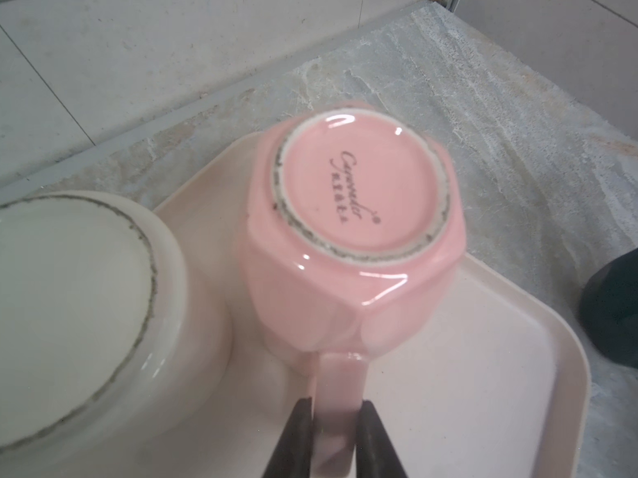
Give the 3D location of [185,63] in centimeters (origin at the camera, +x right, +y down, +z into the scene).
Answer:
(-10.9, -13.5, 23.8)

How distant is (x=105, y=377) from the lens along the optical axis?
0.239 ft

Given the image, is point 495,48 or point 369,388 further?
point 495,48

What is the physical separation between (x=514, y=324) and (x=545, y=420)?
0.167ft

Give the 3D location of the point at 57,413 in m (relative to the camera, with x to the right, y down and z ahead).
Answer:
(-0.064, 0.040, 0.069)

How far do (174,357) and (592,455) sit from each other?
22.3cm

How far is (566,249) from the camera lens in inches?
8.03

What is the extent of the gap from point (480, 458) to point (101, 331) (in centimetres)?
17.9

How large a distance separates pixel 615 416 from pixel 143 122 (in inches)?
15.21

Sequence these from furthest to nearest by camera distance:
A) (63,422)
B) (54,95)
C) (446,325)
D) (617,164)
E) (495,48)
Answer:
(495,48) → (617,164) → (54,95) → (446,325) → (63,422)

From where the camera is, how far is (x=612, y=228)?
217 millimetres

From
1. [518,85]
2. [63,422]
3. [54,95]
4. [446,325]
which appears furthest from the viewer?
[518,85]

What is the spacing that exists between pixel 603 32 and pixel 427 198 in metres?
0.42

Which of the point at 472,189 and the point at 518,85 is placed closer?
the point at 472,189

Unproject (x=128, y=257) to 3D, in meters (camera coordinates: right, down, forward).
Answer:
(-0.057, 0.006, 0.086)

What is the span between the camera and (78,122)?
8.48 inches

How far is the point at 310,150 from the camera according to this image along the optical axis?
0.08 meters

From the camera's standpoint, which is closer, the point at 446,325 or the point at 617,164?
the point at 446,325

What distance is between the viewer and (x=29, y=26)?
0.565 feet

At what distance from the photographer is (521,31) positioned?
35.3 centimetres

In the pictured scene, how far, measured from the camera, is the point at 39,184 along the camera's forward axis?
0.20 metres

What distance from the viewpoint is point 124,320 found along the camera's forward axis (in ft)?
0.26

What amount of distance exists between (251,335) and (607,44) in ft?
1.53
